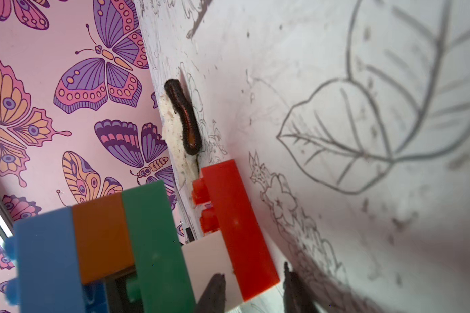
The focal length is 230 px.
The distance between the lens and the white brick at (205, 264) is 10.3 cm.
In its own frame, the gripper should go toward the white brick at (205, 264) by 2.2 cm left and 0.2 cm up.
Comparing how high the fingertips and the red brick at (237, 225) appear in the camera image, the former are lower.
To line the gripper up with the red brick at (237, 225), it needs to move 0.9 cm left.
